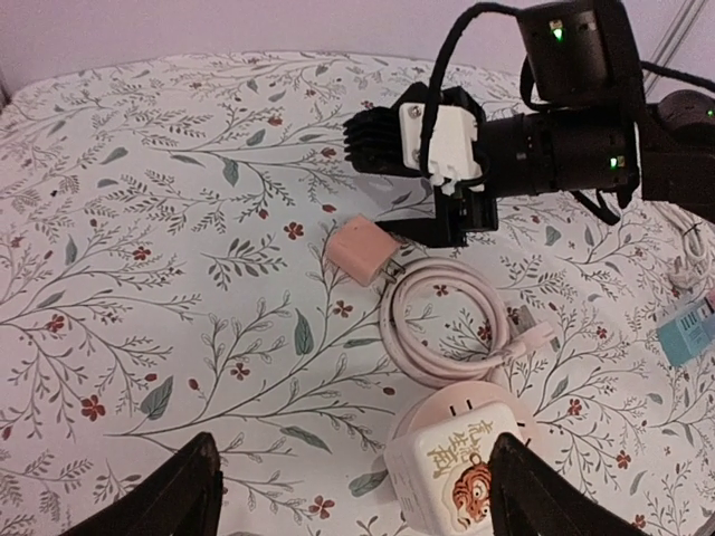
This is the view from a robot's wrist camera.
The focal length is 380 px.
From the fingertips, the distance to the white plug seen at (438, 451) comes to 3.0 inches.
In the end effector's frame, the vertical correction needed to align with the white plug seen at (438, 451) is 2.0 inches down.
